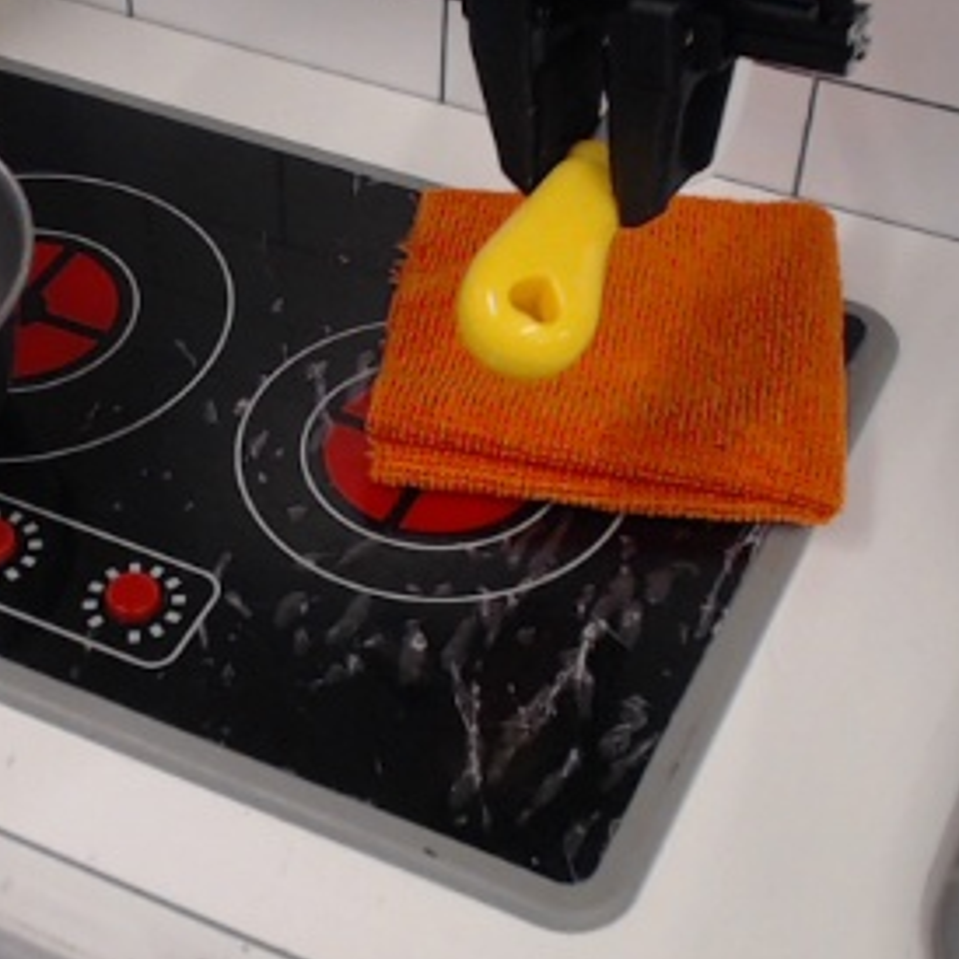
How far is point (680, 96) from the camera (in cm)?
39.6
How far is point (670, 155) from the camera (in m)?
0.407
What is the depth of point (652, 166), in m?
0.410
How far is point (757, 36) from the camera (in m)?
0.389
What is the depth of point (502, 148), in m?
0.430
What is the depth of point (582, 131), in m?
0.442
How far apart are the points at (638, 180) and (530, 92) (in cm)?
2.8
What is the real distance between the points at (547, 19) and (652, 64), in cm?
2.9
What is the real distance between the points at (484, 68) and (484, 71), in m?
0.001
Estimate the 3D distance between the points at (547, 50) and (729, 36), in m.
0.040
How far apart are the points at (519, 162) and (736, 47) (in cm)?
5.4
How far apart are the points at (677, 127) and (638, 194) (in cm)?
1.9
